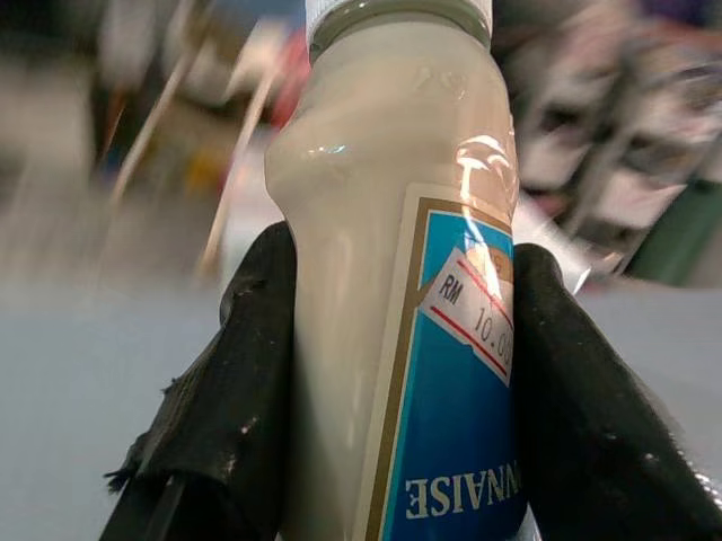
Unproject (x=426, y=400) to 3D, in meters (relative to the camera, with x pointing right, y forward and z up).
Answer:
(0.009, 0.061, -0.018)

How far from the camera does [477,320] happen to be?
65 mm

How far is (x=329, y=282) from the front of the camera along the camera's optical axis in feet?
0.218

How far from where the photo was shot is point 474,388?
6.3cm

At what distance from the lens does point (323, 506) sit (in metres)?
0.061

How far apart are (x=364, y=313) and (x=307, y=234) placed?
0.054ft

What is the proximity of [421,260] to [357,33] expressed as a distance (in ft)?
0.155

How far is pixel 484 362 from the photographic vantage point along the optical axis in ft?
0.212

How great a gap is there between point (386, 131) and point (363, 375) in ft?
0.119

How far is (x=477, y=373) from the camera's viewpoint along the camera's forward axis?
64 millimetres

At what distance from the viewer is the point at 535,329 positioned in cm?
6.7

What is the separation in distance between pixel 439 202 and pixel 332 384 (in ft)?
0.098

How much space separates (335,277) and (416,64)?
3.9 centimetres

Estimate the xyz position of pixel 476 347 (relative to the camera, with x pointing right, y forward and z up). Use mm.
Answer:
(16, 64, -12)

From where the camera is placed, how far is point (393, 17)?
86 millimetres

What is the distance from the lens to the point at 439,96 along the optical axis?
74mm

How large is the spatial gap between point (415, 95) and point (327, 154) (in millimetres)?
18

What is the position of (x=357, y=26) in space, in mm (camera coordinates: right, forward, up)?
(-1, 86, 44)
